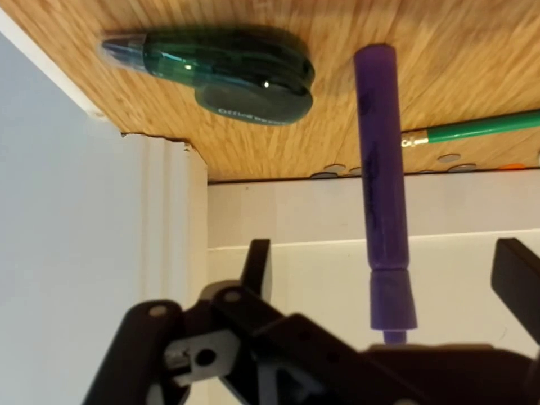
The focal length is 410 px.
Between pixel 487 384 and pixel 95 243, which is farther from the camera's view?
pixel 95 243

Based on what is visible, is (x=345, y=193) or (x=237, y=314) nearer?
(x=237, y=314)

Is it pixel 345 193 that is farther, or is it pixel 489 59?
pixel 345 193

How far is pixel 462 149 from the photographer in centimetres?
29.8

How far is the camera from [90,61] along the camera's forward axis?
18.7 cm

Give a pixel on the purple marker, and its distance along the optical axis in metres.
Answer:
(383, 157), 0.159 metres

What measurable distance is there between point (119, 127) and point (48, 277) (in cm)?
9.4

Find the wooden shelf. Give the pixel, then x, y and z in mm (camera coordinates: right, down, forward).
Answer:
(482, 50), at (93, -67, 174)

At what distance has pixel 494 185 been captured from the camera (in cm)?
34.4

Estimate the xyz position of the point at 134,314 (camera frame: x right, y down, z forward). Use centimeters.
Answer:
(-3.4, 2.8, 10.8)

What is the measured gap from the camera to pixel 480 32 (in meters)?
0.162

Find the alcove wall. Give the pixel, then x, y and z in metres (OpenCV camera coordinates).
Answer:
(292, 211), at (0.020, 0.007, 0.350)

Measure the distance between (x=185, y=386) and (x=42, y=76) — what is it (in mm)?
231

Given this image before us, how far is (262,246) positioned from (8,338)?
0.176 metres

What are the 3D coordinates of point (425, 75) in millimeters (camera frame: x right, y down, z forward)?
(75, -62, 194)

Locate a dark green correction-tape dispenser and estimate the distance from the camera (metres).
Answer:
(247, 76), 0.159 metres

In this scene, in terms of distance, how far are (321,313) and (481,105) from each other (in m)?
0.202

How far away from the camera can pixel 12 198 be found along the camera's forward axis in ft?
0.832

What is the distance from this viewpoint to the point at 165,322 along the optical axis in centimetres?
10.3

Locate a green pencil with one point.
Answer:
(500, 125)

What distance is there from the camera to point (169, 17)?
0.513 feet

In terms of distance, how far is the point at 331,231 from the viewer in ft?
1.131
